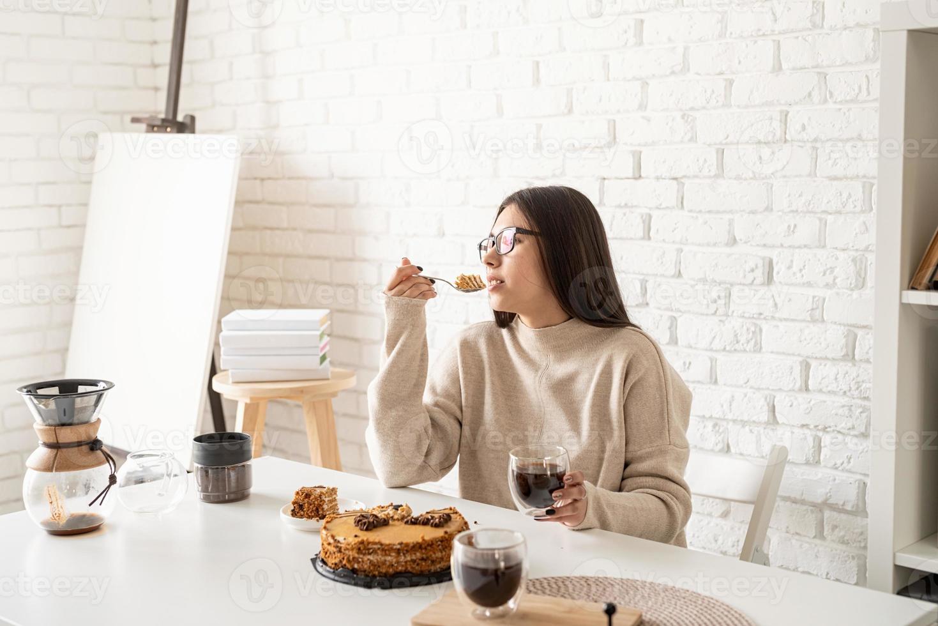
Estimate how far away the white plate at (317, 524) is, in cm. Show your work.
Endpoints: (279, 517), (365, 507)
Real span ≈ 14.6 cm
Span in pixels = sqrt((365 - 279)^2 + (517 - 507)^2) = 87 px
Focal length ≈ 940 px
Depth = focal length * real span / span in pixels = 940 * 14.6 / 87 = 157.7 cm
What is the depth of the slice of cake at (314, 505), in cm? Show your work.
Endpoints: (290, 504), (338, 504)
Real span ≈ 8.2 cm
Span in pixels = 338 - 290 = 48 px
Depth = focal length * real span / span in pixels = 940 * 8.2 / 48 = 160.6 cm
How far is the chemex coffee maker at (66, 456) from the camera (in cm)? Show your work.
Endpoints: (64, 378), (68, 535)
Real span ≈ 26.2 cm
Span in pixels = sqrt((68 - 64)^2 + (535 - 378)^2) = 157 px
Depth = focal length * real span / span in pixels = 940 * 26.2 / 157 = 156.9 cm
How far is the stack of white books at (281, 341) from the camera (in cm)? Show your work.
Endpoints: (219, 345), (329, 345)
Real span ≈ 32.9 cm
Span in pixels = 329 - 219 = 110 px
Depth = focal length * real span / span in pixels = 940 * 32.9 / 110 = 281.1 cm
